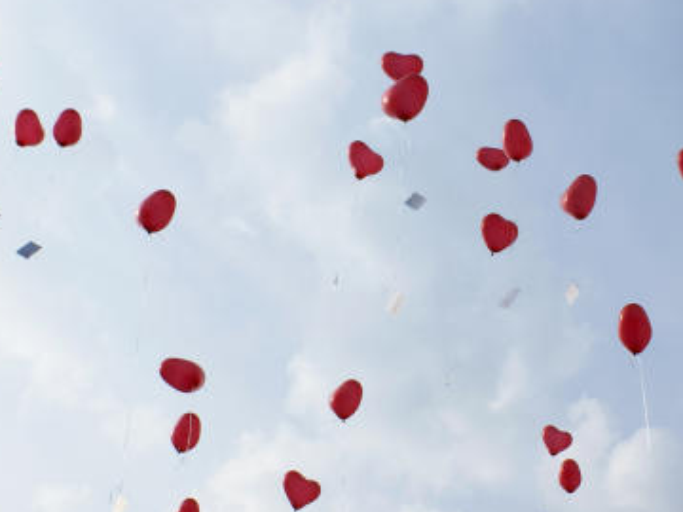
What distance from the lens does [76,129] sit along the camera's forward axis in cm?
1217

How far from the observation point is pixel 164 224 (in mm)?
12436

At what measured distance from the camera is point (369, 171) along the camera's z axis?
41.7 feet

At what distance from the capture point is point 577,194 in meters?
12.1

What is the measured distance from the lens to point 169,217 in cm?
1250
